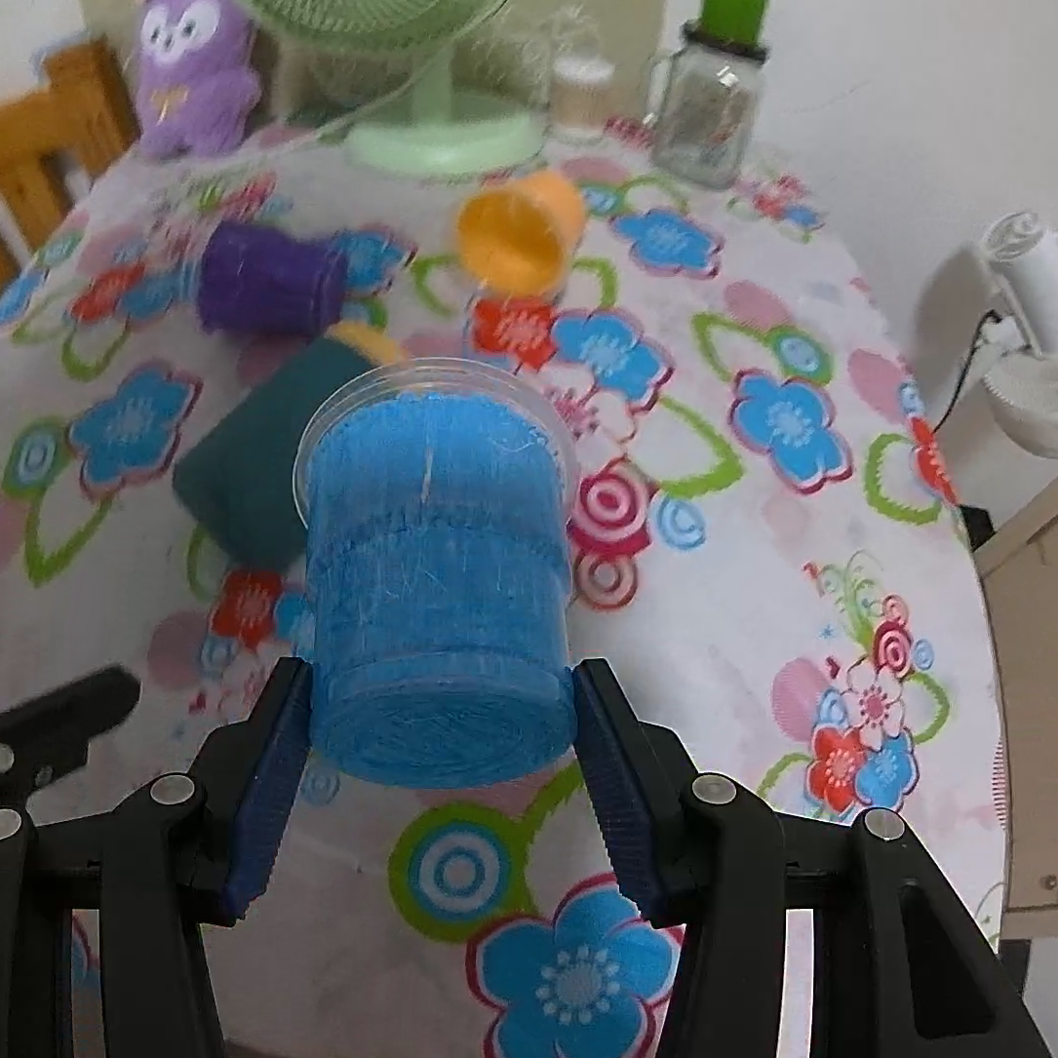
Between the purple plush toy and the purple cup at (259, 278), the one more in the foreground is the purple cup.
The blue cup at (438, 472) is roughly 5.6 cm across.
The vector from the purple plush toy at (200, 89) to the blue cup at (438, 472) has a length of 53.5 cm.
